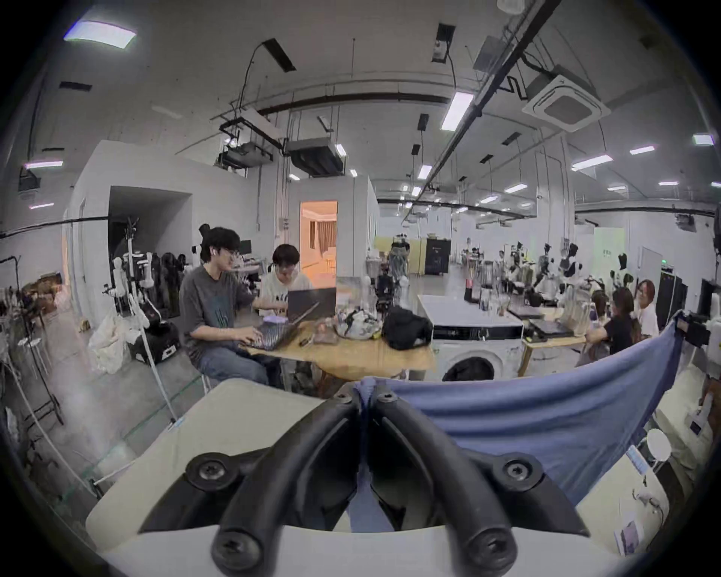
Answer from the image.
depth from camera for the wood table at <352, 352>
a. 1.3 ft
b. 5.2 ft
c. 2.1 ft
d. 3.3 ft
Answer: d
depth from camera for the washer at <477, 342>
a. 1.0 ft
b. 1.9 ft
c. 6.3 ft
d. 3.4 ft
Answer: d
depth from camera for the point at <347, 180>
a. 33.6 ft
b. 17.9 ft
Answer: b
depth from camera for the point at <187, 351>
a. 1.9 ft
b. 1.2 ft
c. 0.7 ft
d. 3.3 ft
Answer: d
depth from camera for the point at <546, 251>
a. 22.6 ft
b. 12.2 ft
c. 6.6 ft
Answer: b
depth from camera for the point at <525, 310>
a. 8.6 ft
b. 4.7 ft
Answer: b
